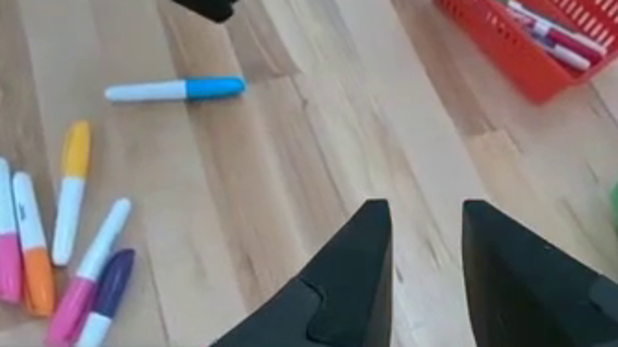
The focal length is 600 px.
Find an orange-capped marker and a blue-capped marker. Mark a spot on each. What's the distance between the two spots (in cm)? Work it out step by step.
Orange-capped marker: pixel (38, 262), depth ~ 32.6 cm
Blue-capped marker: pixel (115, 273), depth ~ 33.0 cm
Difference in the image plane ~ 4.2 cm
Depth difference = 33.0 - 32.6 = 0.4 cm
Straight-line distance = sqrt(difference in the image plane**2 + depth difference**2) = sqrt(4.2**2 + 0.4**2) = 4.2 cm
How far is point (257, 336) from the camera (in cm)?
6.1
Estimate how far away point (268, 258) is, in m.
0.362
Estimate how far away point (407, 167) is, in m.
0.411
